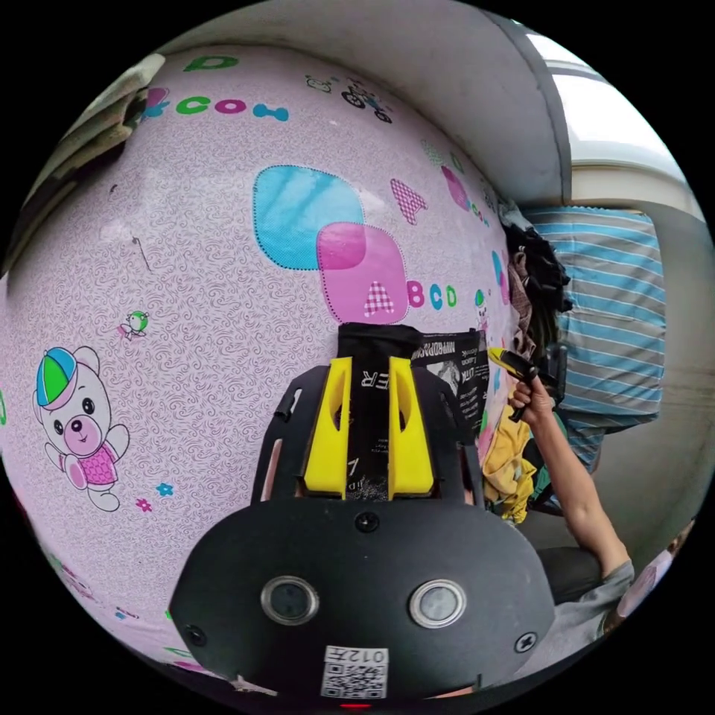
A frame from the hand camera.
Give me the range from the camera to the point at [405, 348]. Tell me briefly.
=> The depth of the point at [405, 348] is 10.1 inches.
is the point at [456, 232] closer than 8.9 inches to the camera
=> No.
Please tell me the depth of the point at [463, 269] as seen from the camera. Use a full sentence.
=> Seen from the camera, the point at [463, 269] lies at a depth of 17.7 inches.
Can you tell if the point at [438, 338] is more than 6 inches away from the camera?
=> Yes.
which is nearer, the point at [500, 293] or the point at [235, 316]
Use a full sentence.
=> Of the point at [500, 293] and the point at [235, 316], the shallower in depth is the point at [235, 316].
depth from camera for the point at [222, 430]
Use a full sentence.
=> The z-distance from the camera to the point at [222, 430] is 6.7 inches.
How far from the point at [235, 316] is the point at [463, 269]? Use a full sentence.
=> Measured in 3D, the distance from the point at [463, 269] to the point at [235, 316] is 19.6 inches.
